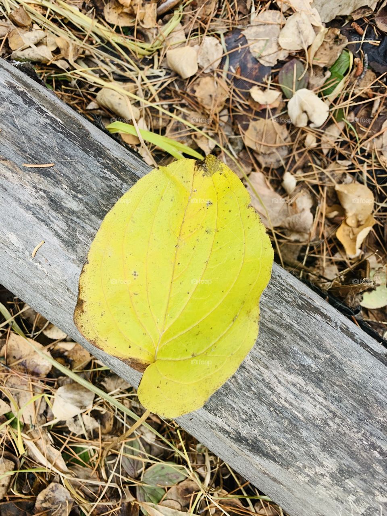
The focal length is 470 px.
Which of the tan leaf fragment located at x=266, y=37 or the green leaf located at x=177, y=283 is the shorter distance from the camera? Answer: Depth-wise, of the tan leaf fragment located at x=266, y=37 and the green leaf located at x=177, y=283, the nearer is the green leaf.
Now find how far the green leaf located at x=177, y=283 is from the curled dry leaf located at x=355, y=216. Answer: The distance from the curled dry leaf located at x=355, y=216 to the green leaf located at x=177, y=283 is 18.8 cm.
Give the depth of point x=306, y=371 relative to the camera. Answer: The camera's distance to point x=306, y=371 comes out to 27.0 cm.
